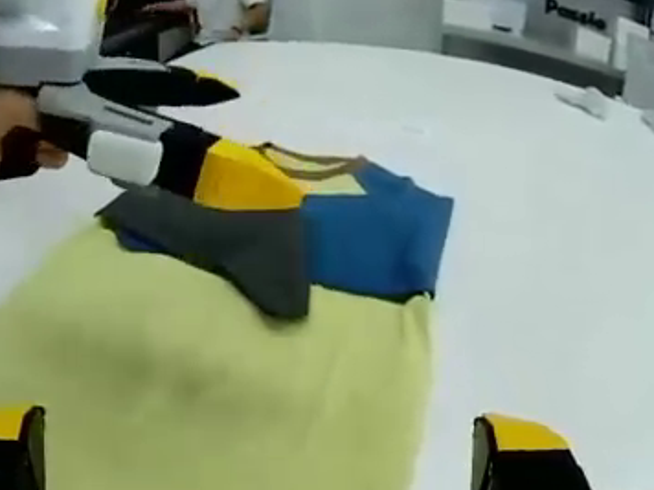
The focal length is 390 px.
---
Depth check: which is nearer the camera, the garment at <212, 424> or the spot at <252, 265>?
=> The garment at <212, 424>
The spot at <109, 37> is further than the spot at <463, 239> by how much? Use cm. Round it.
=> ~145 cm
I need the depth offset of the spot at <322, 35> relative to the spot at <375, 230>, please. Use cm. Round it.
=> ~214 cm
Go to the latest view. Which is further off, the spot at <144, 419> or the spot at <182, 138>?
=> The spot at <144, 419>
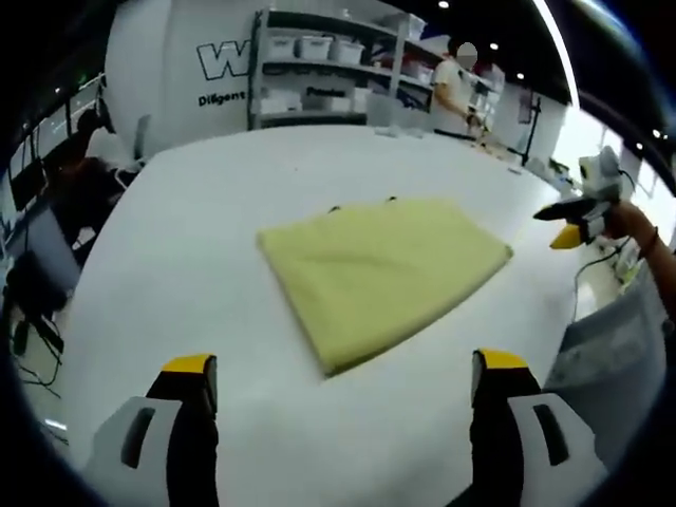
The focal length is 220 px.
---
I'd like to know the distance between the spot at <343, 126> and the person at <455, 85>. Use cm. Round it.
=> ~114 cm
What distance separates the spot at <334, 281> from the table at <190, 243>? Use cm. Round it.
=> ~21 cm
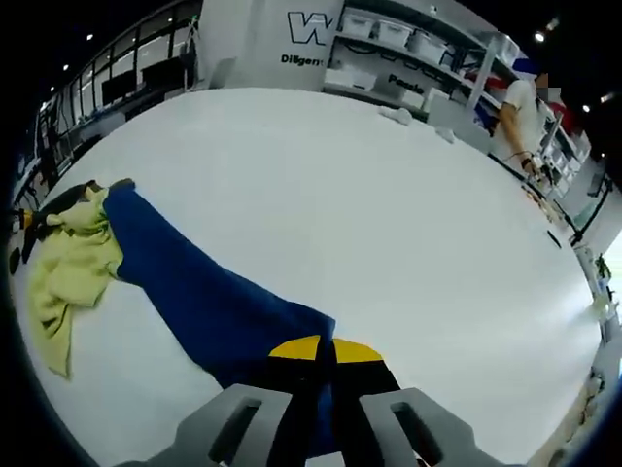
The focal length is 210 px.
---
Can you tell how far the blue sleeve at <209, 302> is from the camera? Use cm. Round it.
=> ~13 cm
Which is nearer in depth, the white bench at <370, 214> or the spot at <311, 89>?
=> The white bench at <370, 214>
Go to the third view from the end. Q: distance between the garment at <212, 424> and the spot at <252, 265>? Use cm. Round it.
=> ~14 cm
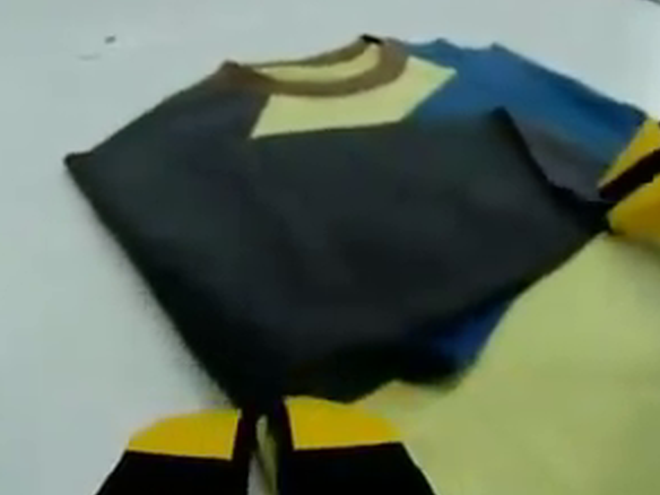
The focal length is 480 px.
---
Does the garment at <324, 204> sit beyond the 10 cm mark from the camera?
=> Yes
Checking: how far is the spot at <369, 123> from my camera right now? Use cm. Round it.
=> ~25 cm
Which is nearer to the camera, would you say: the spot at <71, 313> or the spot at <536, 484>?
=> The spot at <536, 484>
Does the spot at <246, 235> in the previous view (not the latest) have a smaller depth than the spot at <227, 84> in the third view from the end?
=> Yes
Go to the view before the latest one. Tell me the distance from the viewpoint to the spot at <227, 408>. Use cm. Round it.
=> ~5 cm
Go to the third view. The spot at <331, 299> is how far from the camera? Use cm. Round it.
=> ~16 cm
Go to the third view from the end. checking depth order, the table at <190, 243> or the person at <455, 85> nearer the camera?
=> The table
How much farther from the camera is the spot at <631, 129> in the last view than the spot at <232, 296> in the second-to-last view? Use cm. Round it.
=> 15 cm
